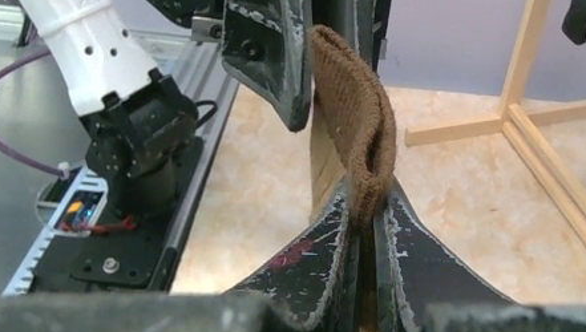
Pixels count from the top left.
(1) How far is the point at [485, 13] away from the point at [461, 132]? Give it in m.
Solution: 0.178 metres.
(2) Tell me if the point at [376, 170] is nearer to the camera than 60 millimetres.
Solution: Nope.
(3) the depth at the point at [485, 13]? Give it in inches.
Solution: 29.1 inches.
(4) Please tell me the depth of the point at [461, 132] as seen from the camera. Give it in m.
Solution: 0.695 metres.
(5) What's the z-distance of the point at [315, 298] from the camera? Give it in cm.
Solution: 7.6 centimetres.
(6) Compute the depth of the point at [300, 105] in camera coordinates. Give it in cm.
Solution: 16.8 centimetres.
